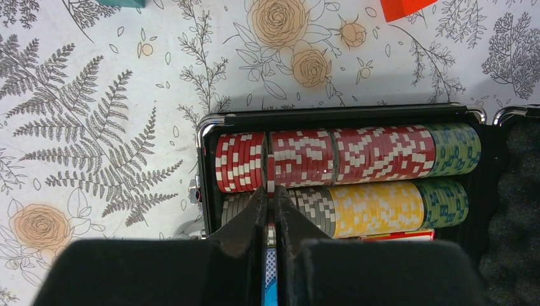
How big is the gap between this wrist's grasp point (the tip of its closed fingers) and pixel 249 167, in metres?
0.03

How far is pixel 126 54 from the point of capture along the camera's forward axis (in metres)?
0.18

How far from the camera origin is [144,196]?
0.706 feet

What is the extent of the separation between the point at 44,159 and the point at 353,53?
23.9cm

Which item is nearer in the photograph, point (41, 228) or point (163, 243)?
point (163, 243)

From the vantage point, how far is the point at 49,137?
0.19m

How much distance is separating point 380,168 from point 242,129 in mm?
95

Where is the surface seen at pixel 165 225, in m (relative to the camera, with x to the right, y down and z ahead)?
(-0.088, 0.057, 0.225)

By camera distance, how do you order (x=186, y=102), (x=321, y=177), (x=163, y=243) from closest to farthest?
(x=163, y=243)
(x=321, y=177)
(x=186, y=102)

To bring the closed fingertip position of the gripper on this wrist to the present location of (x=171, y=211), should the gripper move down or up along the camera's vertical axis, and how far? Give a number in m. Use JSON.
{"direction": "down", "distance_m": 0.027}

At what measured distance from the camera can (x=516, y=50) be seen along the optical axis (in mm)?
223

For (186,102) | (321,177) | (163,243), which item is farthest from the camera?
(186,102)

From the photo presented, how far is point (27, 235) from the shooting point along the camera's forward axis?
0.693ft

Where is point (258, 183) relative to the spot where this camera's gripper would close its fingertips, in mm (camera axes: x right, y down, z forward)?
(-8, -1, 26)

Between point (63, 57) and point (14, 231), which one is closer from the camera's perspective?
point (63, 57)

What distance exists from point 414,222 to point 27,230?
293mm

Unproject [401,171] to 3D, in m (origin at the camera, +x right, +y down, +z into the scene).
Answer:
(0.088, 0.010, 0.187)

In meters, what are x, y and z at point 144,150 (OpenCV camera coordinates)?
(-0.096, -0.004, 0.205)

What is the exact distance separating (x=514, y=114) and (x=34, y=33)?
321mm

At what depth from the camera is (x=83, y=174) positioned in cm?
20.4

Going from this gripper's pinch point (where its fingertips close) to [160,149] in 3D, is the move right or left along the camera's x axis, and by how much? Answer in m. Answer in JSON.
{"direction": "left", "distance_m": 0.083}

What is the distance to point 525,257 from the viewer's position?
195 mm

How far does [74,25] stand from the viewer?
6.94 inches

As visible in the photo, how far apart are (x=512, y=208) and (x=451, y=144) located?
6.9 centimetres

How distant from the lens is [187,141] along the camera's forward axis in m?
0.21

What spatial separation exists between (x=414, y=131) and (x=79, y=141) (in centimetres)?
23.8
